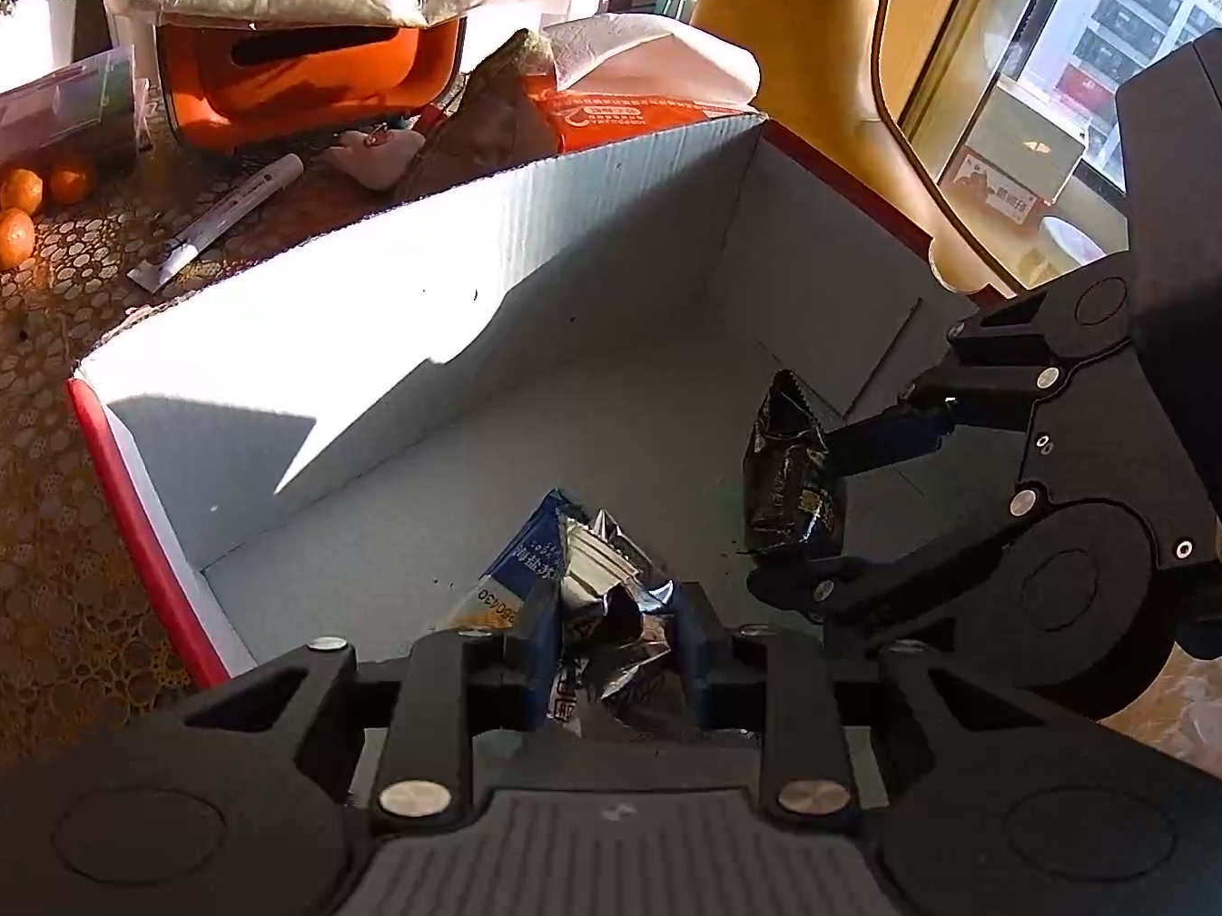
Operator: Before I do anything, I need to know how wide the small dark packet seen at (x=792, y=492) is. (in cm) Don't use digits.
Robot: Three centimetres
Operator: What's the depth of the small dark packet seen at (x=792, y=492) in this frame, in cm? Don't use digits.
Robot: Twenty-one centimetres
